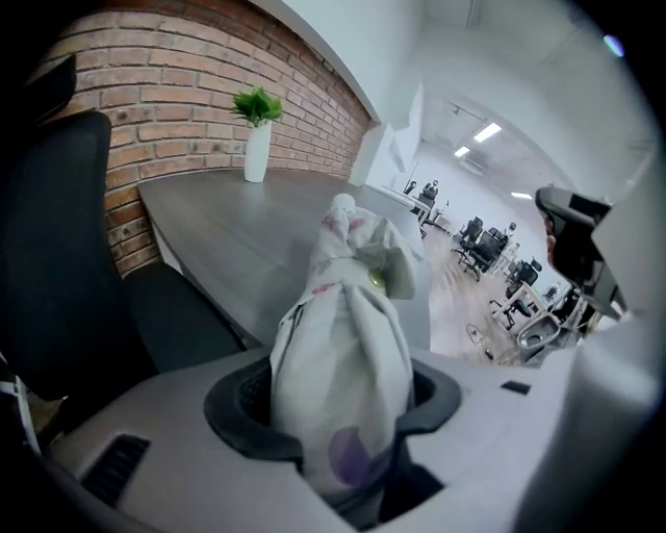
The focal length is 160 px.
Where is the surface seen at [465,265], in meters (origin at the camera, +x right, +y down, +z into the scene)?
(3.474, 0.005, 3.344)

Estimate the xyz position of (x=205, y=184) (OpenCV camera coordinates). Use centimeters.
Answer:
(-36.9, -23.9, 36.0)

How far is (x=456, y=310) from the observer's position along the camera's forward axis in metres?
1.682

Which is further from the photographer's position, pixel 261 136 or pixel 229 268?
pixel 261 136

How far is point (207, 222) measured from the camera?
0.234 metres

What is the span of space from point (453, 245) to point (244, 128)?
235.86 inches

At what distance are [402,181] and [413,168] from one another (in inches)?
24.06

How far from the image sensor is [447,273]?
252.5cm

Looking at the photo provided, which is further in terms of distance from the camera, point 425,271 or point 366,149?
point 366,149

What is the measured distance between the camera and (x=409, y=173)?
459.7 centimetres

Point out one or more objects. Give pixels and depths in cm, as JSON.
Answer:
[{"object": "umbrella", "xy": [349, 345], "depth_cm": 7.6}]

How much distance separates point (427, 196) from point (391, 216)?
4.099 meters

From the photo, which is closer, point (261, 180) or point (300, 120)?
point (261, 180)

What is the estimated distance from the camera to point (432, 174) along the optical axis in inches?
168.86

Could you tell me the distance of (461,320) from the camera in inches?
61.61

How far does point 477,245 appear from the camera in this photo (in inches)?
119.32

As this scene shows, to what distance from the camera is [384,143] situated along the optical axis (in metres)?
1.505

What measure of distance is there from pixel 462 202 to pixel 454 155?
1569mm
